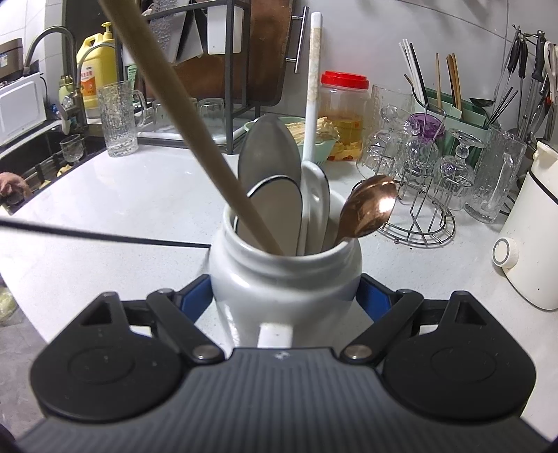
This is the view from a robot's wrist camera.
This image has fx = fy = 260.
Q1. If the image were flipped horizontally, which would be further left, the long tan wooden handle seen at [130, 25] or the white glazed ceramic jar seen at [272, 301]?
A1. the white glazed ceramic jar

Q2. On which side should I place a label so it sits over the long tan wooden handle, left or right?
A2. left

Q3. Is it correct to say that the white glazed ceramic jar seen at [272, 301] sits farther from the camera than the red-lidded jar seen at [344, 92]?
A3. no

Q4. Does the long tan wooden handle fall short of being as close to the camera as the red-lidded jar seen at [344, 92]?
A4. no

